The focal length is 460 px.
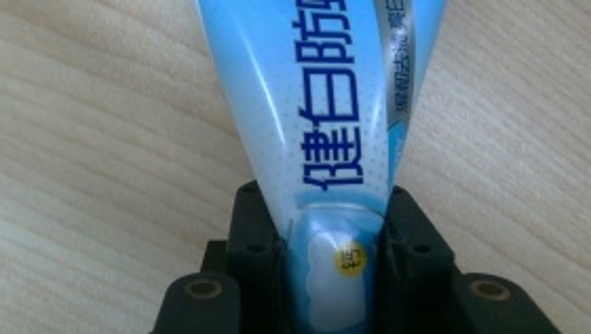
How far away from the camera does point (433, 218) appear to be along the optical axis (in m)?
0.123

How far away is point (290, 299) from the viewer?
8.2 cm

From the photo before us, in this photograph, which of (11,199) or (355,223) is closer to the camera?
(355,223)

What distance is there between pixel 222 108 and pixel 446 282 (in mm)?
69

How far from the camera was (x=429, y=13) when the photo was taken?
0.078 metres

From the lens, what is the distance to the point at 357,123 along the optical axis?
7.6 centimetres

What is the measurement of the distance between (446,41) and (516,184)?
0.138 feet

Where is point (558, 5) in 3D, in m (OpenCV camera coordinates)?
(0.066, -0.040, 0.118)

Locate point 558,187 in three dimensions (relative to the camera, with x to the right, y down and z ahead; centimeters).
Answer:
(7.0, 0.5, 12.4)

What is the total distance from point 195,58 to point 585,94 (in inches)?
3.95

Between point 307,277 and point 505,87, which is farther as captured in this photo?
point 505,87

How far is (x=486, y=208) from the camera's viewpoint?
0.405 ft

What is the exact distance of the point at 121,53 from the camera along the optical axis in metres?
0.115

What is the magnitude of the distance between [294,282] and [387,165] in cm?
2.6

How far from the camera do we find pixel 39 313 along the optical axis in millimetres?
121

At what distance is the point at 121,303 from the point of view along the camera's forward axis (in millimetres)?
122

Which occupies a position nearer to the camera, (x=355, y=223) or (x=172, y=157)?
(x=355, y=223)

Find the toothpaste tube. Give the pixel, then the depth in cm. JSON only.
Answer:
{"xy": [328, 91], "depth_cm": 7.5}
